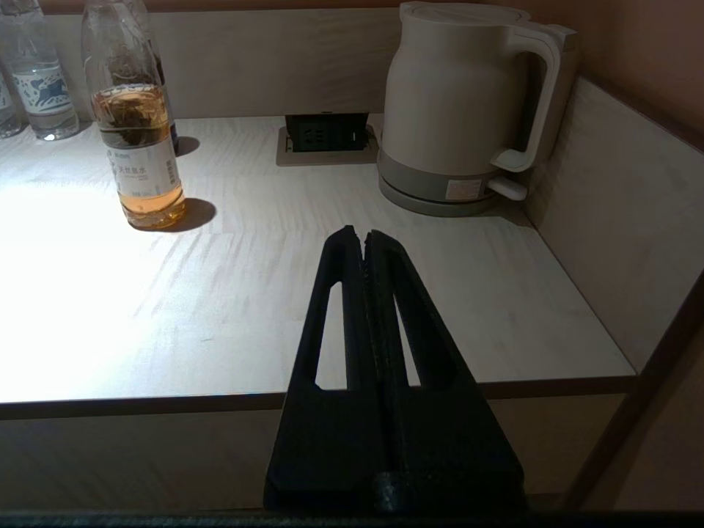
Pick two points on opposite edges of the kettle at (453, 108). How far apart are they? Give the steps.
Physical size: about 16.7 cm
Endpoints: (386, 96), (558, 127)
Size in pixels = sqrt((558 - 386)^2 + (127 - 96)^2) = 175 px
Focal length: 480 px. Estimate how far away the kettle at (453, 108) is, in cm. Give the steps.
Distance from the camera = focal length * physical size / size in pixels = 480 * 16.7 / 175 = 45.8 cm
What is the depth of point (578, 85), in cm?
39.2
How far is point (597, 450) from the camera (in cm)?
37.8
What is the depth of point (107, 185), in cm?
56.7
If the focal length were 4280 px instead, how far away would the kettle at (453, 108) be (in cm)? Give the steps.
Distance from the camera = focal length * physical size / size in pixels = 4280 * 16.7 / 175 = 408.4 cm
